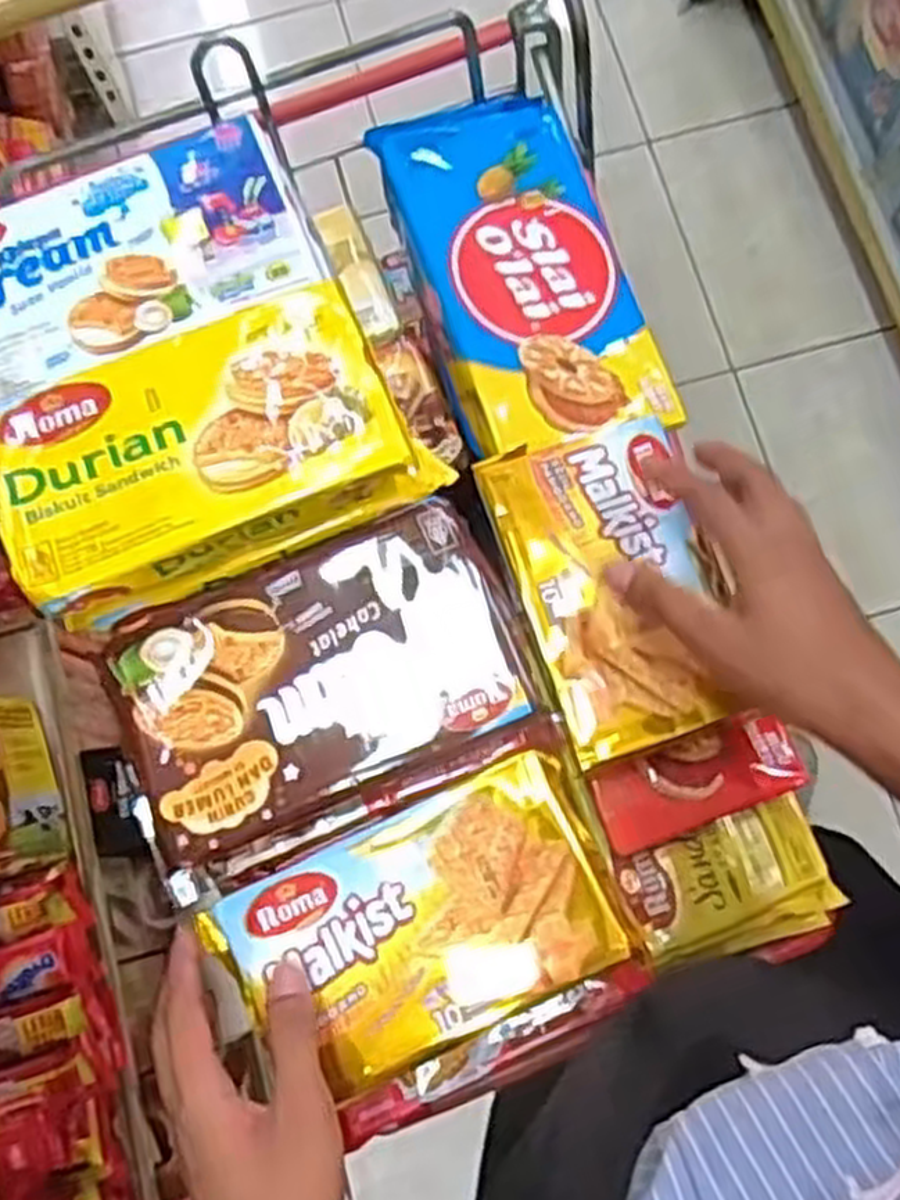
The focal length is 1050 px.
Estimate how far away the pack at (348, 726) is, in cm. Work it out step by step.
Endpoints: (136, 771), (511, 611)
True size ≈ 20.8 cm
Size in pixels = √((511 - 136)² + (771 - 611)²) = 408 px
Depth = focal length · true size / size in pixels = 1050 · 20.8 / 408 = 53.5 cm
